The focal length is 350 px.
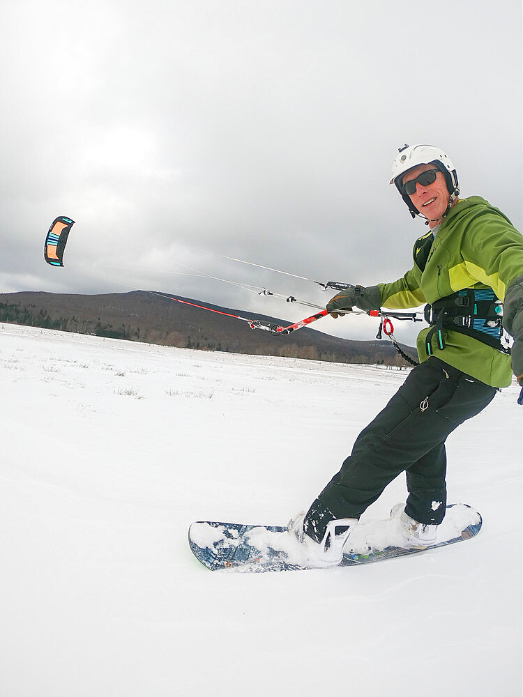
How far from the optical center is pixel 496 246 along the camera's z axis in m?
1.71

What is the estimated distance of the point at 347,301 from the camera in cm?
336

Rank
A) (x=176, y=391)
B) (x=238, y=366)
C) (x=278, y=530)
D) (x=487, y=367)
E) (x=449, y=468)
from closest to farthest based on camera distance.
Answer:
(x=487, y=367)
(x=278, y=530)
(x=449, y=468)
(x=176, y=391)
(x=238, y=366)

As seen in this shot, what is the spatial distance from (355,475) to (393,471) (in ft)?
0.79

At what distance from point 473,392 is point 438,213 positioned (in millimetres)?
1135

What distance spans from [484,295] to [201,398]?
677 cm

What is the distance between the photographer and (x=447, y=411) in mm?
2092

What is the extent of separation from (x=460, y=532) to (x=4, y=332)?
35.3m

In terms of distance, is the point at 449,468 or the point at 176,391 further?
the point at 176,391

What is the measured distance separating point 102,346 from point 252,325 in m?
28.4

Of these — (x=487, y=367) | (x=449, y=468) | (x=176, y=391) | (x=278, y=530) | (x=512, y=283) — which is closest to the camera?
(x=512, y=283)

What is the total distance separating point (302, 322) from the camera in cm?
459

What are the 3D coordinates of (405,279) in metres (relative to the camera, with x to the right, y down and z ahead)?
(1.22, -0.59, 2.96)

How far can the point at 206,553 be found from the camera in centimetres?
218

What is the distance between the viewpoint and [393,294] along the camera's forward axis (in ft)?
9.86

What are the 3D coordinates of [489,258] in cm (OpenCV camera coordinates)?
(113, -44, 173)

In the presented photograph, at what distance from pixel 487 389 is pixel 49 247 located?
12358mm

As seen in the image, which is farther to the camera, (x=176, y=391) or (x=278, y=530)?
(x=176, y=391)

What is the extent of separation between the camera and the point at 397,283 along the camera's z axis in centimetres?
300

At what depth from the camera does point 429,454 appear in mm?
2561

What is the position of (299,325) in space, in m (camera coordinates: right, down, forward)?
(0.50, -0.30, 4.58)

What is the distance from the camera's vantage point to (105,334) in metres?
66.5
